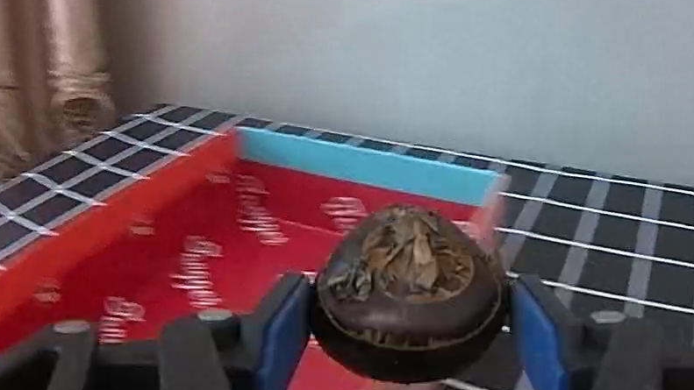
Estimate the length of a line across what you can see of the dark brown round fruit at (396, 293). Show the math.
True span ≈ 3.7 cm
Edges: (335, 248), (481, 355)
Span in pixels = sqrt((481 - 335)^2 + (355 - 248)^2) = 181 px
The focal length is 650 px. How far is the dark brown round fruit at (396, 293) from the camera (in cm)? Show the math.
Distance = focal length * true span / span in pixels = 650 * 3.7 / 181 = 13.3 cm
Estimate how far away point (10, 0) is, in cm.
56.6
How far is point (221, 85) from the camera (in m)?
0.639
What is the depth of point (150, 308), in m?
0.309
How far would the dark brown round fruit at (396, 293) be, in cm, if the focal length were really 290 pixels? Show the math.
Distance = focal length * true span / span in pixels = 290 * 3.7 / 181 = 5.9 cm
